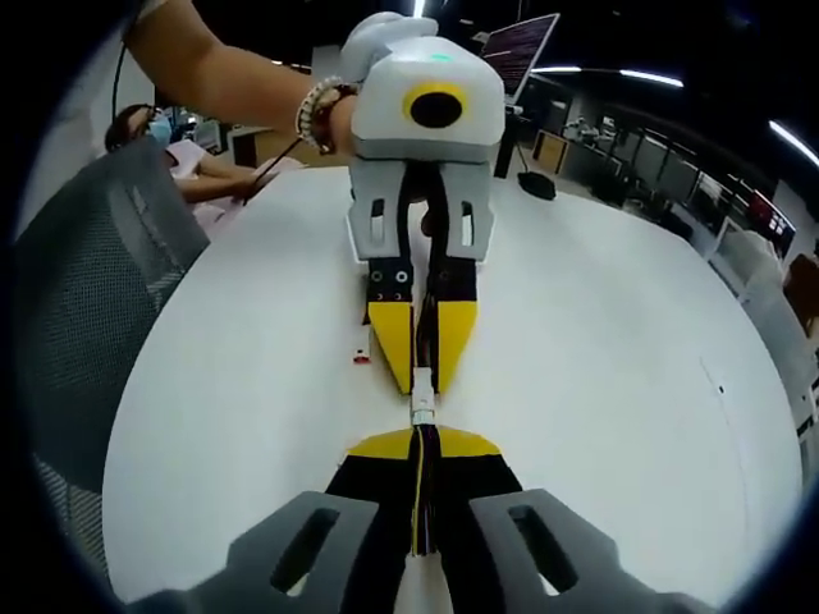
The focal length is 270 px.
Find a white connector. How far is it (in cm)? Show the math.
Location: (422, 409)
Opposite edges: (422, 367), (422, 424)
Size in the image = 424 - 367 = 57 px
Real size ≈ 3.0 cm
Depth = focal length × real size / size in the image = 270 × 3.0 / 57 = 14.2 cm
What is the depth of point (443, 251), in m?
0.14
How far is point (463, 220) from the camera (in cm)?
14.2
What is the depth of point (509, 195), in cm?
41.8
